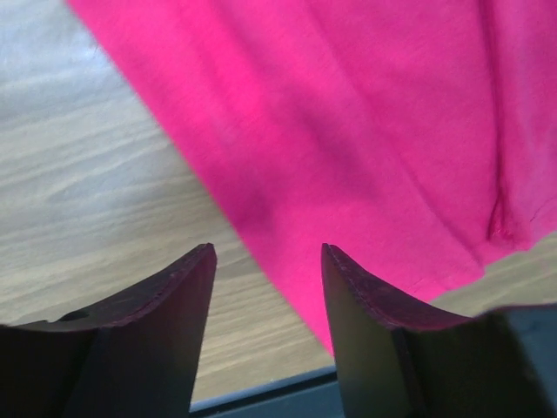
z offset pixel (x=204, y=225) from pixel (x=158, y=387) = 10.5 centimeters
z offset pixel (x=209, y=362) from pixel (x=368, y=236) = 3.9 centimeters
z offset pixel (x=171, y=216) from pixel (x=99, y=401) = 12.2 centimeters
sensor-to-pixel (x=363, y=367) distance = 8.2 centimeters
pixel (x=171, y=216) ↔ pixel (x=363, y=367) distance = 13.5 centimeters
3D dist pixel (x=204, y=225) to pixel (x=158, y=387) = 11.2 centimeters
